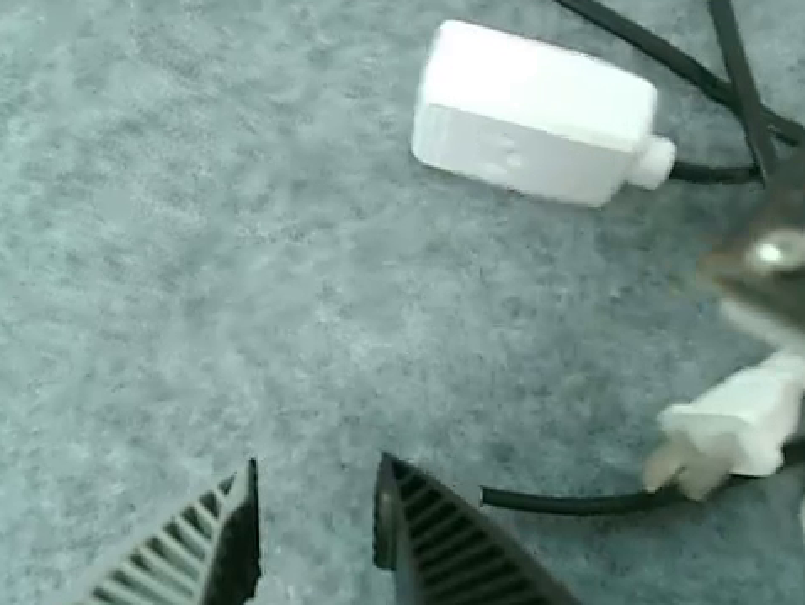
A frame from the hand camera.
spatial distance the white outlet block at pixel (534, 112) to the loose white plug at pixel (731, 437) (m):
0.070
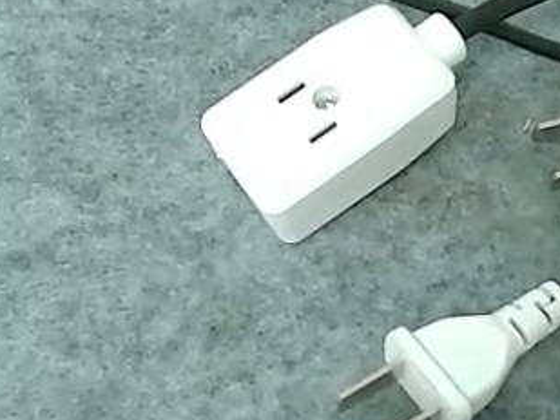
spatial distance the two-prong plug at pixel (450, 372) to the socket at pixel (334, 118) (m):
0.051
